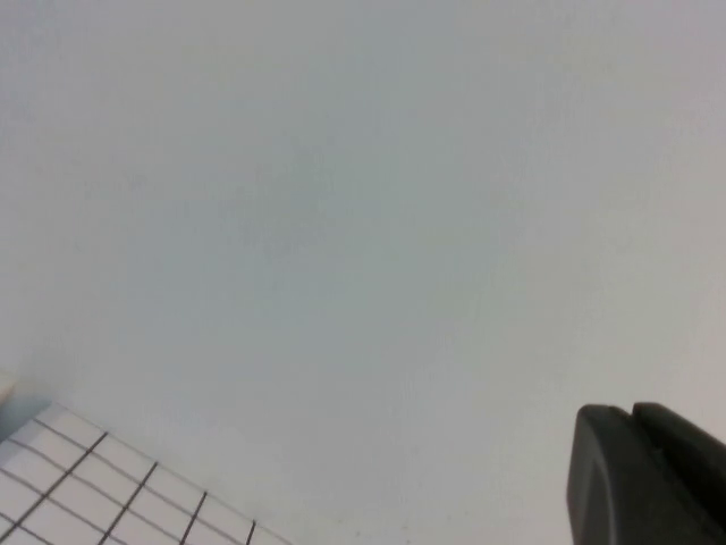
which one closer to camera, the point at (506,174) or the point at (192,432)?
Answer:
point at (506,174)
how far apart the point at (549,132) and the grid mat at (79,476)
[centimeters]
Answer:
40.8
How far into the scene is the grid mat at (79,476), counting from the camera (centimeters)?
Answer:
50.6
How far off is the point at (47,301) from whoever took this picture (centimeters)?
Answer:
52.1
Camera-to-point at (535,365) range (centimeters)?
Answer:
49.9
please estimate depth for the point at (640,252)
[centimeters]
Answer:
45.9
